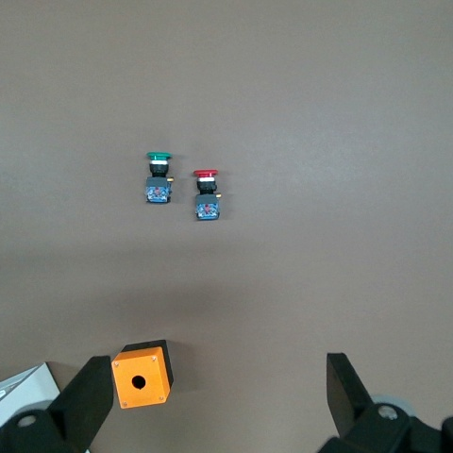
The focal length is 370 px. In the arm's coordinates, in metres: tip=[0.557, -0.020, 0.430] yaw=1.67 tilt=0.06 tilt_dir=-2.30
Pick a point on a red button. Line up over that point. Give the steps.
Red button: pixel (206, 193)
Where the gripper would land: (245, 245)
Gap right in the picture: about -0.061 m
Gap up in the picture: about 0.083 m
Picture right, in the arm's axes = (cos(yaw), sin(yaw)) = (cos(1.67), sin(1.67)) = (-0.099, 0.995)
Picture up, in the arm's axes = (-sin(yaw), cos(yaw)) = (-0.995, -0.099)
Move = gap right * picture right + gap up * picture up = -0.061 * (-0.099, 0.995) + 0.083 * (-0.995, -0.099) = (-0.077, -0.069) m
Goal = tip + move = (0.557, -0.020) + (-0.077, -0.069) = (0.480, -0.089) m
Distance to move = sqrt((-0.077)^2 + (-0.069)^2) = 0.103 m
Lined up already (within 0.02 m)? 0.103 >= 0.02, so no
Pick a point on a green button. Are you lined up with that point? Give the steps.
Green button: pixel (158, 176)
Where the gripper would land: (245, 245)
Gap right in the picture: about -0.135 m
Gap up in the picture: about 0.113 m
Picture right, in the arm's axes = (cos(yaw), sin(yaw)) = (cos(1.67), sin(1.67)) = (-0.099, 0.995)
Picture up, in the arm's axes = (-sin(yaw), cos(yaw)) = (-0.995, -0.099)
Move = gap right * picture right + gap up * picture up = -0.135 * (-0.099, 0.995) + 0.113 * (-0.995, -0.099) = (-0.099, -0.146) m
Goal = tip + move = (0.557, -0.020) + (-0.099, -0.146) = (0.458, -0.166) m
Distance to move = sqrt((-0.099)^2 + (-0.146)^2) = 0.176 m
Lined up (within 0.02 m)? 0.176 >= 0.02, so no
